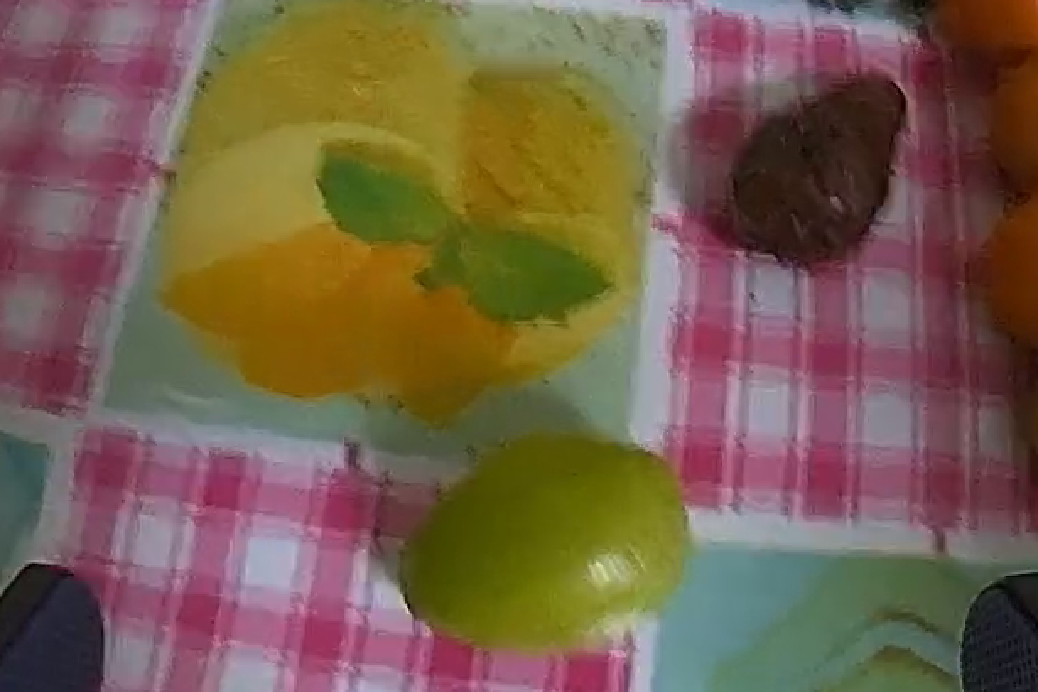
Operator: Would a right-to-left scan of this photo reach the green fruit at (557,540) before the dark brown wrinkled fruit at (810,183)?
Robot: no
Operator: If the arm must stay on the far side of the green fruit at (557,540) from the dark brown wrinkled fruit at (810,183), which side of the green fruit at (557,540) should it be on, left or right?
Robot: left
